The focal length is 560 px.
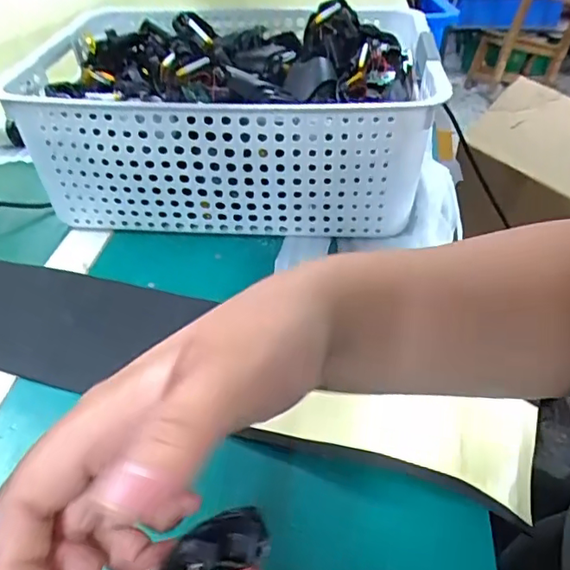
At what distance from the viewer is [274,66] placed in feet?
1.852

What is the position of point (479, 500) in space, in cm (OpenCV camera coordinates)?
(10.6, 11.7, 30.1)

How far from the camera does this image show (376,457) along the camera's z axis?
1.021 feet

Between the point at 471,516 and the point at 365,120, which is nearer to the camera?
the point at 471,516

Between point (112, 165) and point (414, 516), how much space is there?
0.339 m

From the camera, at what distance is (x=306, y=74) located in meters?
0.521

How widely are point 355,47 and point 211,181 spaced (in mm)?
227

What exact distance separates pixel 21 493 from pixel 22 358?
0.801 ft

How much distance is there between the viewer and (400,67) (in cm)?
53.6

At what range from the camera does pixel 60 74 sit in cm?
56.5

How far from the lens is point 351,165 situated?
0.434 metres

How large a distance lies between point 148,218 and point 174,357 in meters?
0.332

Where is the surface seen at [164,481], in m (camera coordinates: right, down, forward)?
(-0.030, 0.049, 0.139)

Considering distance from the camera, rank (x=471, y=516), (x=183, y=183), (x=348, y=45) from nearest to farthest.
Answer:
(x=471, y=516) < (x=183, y=183) < (x=348, y=45)

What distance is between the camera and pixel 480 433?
1.103 feet

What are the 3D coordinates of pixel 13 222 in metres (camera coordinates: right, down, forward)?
(-0.258, -0.059, 0.536)

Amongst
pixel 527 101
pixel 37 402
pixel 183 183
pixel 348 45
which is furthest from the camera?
pixel 527 101

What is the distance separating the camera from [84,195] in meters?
0.478

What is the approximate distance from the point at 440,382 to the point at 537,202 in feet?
3.997

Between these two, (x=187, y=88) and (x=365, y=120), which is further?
(x=187, y=88)

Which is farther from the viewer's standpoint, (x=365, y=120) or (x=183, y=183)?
(x=183, y=183)

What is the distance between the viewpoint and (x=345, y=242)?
494 mm

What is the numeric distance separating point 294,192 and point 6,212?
0.286 metres
